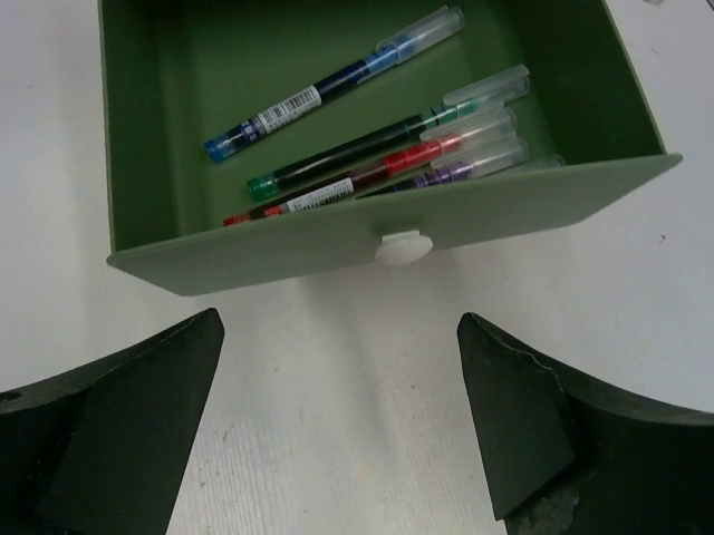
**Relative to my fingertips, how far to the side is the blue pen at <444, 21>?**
4.8 centimetres right

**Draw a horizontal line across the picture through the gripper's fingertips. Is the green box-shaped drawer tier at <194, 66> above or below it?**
above

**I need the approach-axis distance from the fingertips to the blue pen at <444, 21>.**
15.0 centimetres

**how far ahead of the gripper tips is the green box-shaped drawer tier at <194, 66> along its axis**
13.0 centimetres

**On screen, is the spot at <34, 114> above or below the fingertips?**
above

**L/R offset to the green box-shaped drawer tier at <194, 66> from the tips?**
7.4 centimetres left

